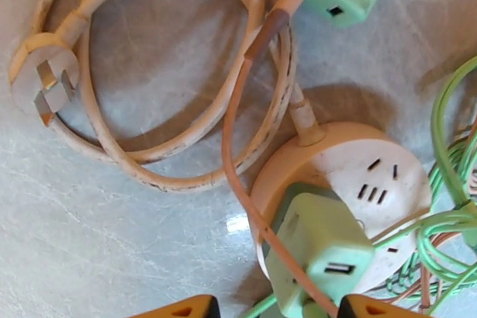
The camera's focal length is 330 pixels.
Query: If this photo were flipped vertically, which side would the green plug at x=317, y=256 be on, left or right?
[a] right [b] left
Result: a
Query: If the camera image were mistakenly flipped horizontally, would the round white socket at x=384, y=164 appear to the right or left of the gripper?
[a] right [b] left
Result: b
